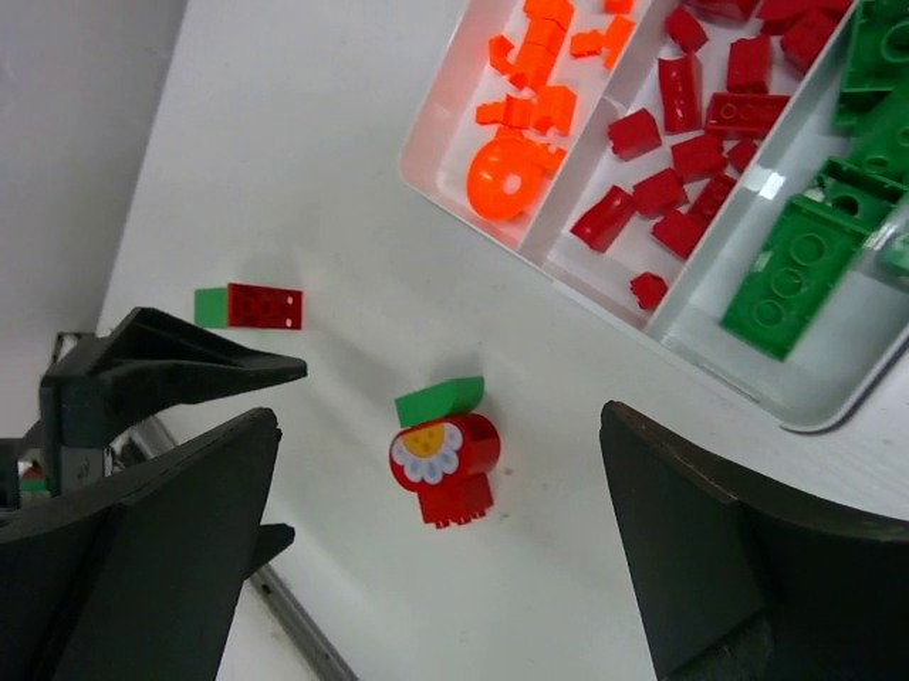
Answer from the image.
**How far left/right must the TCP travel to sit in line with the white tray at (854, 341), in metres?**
Best guess: 0.172 m to the right.

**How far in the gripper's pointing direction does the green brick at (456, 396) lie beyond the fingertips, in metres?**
It's 0.106 m.

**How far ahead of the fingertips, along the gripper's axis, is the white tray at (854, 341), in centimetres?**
Roughly 6.8 cm ahead of the tips.

